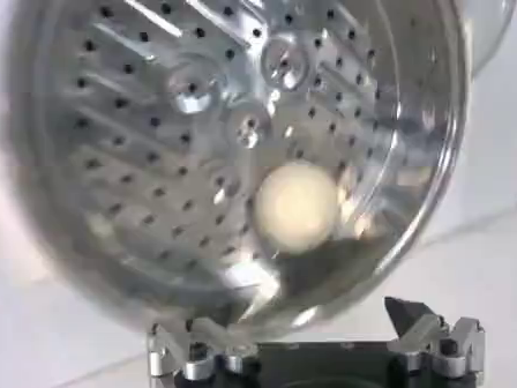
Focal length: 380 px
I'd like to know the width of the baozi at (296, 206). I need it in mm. 74
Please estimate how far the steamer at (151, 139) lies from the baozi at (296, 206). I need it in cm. 11.8
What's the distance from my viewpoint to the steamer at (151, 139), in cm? 26.8
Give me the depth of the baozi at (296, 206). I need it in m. 0.307
